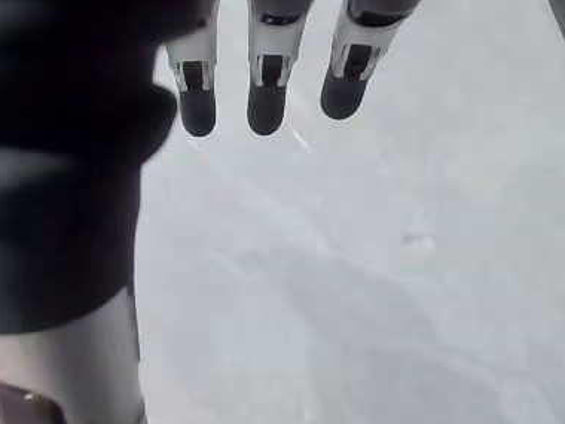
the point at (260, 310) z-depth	23.9 cm
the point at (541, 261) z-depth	40.0 cm
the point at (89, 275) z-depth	5.2 cm
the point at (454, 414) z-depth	29.1 cm
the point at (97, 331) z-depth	5.7 cm
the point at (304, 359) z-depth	24.4 cm
